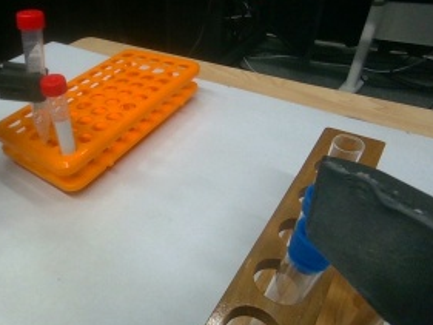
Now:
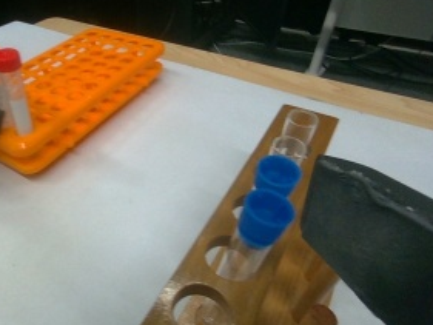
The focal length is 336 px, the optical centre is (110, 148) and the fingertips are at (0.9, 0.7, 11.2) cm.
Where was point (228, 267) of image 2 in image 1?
[277, 290]
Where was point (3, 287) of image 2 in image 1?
[49, 300]
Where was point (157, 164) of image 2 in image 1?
[196, 183]
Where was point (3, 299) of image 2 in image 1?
[50, 312]
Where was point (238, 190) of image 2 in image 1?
[283, 213]
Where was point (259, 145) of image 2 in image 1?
[303, 168]
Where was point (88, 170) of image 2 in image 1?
[127, 188]
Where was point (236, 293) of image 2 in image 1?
[286, 316]
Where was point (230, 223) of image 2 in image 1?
[278, 246]
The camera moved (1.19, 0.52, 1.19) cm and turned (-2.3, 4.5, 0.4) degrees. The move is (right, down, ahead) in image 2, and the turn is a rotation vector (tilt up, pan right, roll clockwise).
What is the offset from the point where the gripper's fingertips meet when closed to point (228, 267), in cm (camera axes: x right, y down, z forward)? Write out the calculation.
Same point in image 1: (277, 290)
Lens distortion: small
With the camera's turn undone = (277, 290) rotated by (2.3, -4.5, -0.4) degrees = (244, 269)
Parallax in x = 244 - 228 = 16 px
Pixels from centre = 244 - 110 = 134 px
Depth = (focal length × move right - pixels from centre × move ahead) / parallax = (336 × 1.19 - 134 × 1.19) / 16 = (399.84 - 159.46) / 16 = 240.38 / 16 = 15.0 cm
Right of the camera = (x - centre x) × depth / focal length = (228 - 110) × 15.0 / 336 = 5.3 cm
Down from the camera = (y - centre y) × depth / focal length = (267 - 148) × 15.0 / 336 = 5.3 cm
From the fingertips = (right, down, depth) - fingertips = (5.3, 5.3, 15.0) - (0.9, 0.7, 11.2) = (4.4, 4.6, 3.8) cm
Would closing now pinch that exact spot? no
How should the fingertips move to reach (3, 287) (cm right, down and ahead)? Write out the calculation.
Same point in image 1: (49, 300)
Lens distortion: small
With the camera's turn undone = (49, 300) rotated by (2.3, -4.5, -0.4) degrees = (24, 287)
Parallax in x = 24 - 3 = 21 px
Pixels from centre = 24 - 110 = -86 px
Depth = (focal length × move right - pixels from centre × move ahead) / parallax = (336 × 1.19 - (-86) × 1.19) / 21 = (399.84 - (-102.34)) / 21 = 502.18 / 21 = 23.9 cm
Right of the camera = (x - centre x) × depth / focal length = (3 - 110) × 23.9 / 336 = -7.6 cm
Down from the camera = (y - centre y) × depth / focal length = (287 - 148) × 23.9 / 336 = 9.9 cm
From the fingertips = (right, down, depth) - fingertips = (-7.6, 9.9, 23.9) - (0.9, 0.7, 11.2) = (-8.5, 9.2, 12.7) cm
Would closing now pinch that exact spot? no
